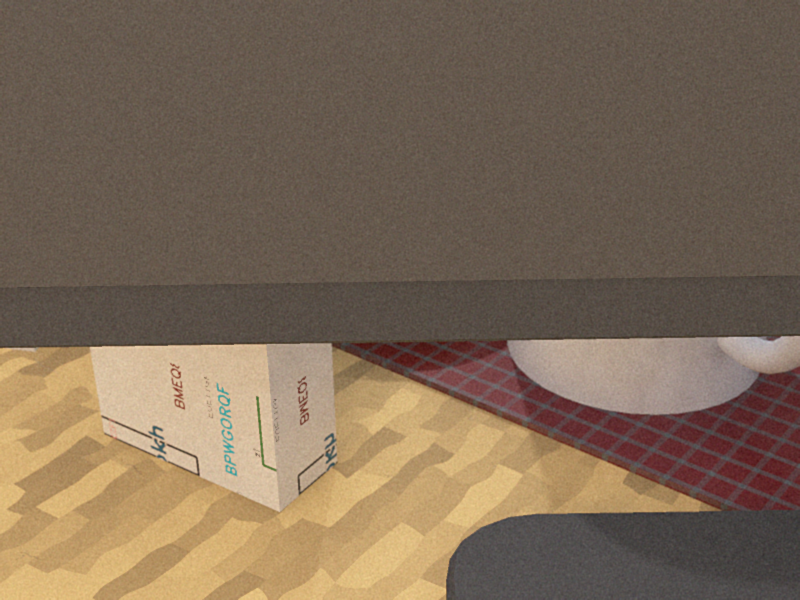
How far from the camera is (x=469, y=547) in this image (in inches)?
11.78

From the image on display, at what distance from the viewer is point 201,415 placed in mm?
330

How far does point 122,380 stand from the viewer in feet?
1.133

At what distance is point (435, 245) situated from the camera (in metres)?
0.175

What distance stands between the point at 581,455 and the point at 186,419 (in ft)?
0.399

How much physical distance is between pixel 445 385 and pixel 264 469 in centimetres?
8.3

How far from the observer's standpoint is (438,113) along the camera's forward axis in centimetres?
16.5

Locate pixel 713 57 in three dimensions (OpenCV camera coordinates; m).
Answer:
(0.045, -0.035, 0.161)

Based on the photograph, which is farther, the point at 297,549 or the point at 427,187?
the point at 297,549

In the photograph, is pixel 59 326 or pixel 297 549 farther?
pixel 297 549

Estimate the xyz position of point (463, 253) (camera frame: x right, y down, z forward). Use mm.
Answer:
(10, -7, 176)

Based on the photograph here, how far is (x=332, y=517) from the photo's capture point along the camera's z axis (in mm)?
326

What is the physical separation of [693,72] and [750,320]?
4.4 centimetres

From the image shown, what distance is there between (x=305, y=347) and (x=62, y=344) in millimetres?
136

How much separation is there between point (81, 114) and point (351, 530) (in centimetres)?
18.5

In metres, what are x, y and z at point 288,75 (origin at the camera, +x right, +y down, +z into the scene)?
(-0.016, -0.032, 0.162)

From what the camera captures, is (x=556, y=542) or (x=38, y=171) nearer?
(x=38, y=171)

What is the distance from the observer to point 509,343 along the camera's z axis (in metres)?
0.401

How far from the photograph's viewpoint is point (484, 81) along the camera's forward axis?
0.534ft

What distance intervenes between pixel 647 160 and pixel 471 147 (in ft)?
0.087

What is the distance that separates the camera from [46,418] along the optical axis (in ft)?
1.224
